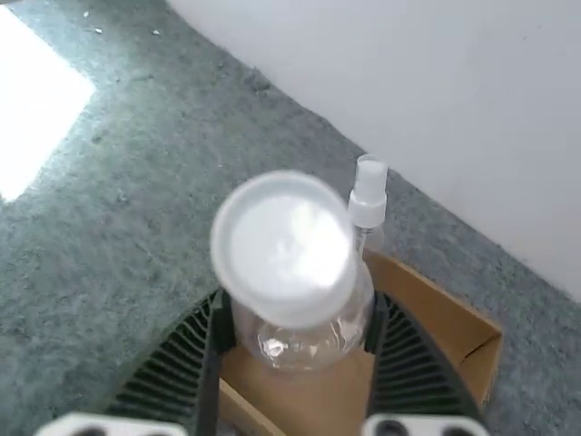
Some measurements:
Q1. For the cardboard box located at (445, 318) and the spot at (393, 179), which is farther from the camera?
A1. the spot at (393, 179)

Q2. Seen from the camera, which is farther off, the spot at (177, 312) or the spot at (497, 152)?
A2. the spot at (497, 152)

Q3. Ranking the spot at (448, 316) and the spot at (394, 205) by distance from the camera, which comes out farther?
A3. the spot at (394, 205)

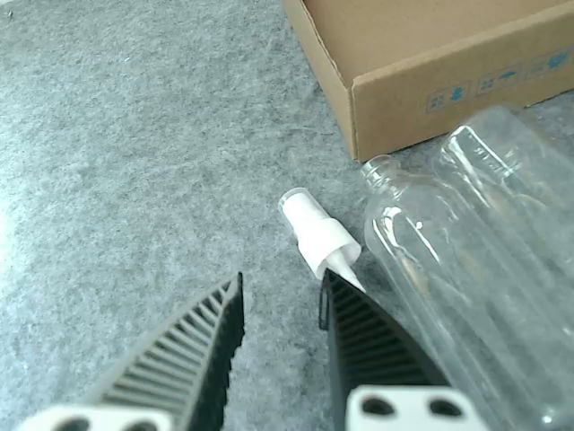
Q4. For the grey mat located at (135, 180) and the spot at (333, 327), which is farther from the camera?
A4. the grey mat located at (135, 180)

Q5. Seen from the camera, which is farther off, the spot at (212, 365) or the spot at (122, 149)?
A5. the spot at (122, 149)

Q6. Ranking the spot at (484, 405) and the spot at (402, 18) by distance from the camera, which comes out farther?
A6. the spot at (402, 18)

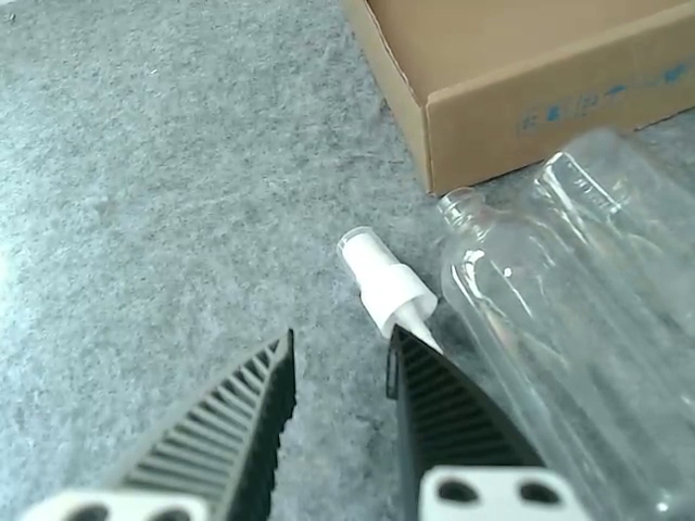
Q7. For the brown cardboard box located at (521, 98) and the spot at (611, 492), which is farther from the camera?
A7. the brown cardboard box located at (521, 98)

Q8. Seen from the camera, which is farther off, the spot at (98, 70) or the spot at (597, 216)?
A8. the spot at (98, 70)

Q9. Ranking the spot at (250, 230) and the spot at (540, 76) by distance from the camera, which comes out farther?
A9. the spot at (250, 230)

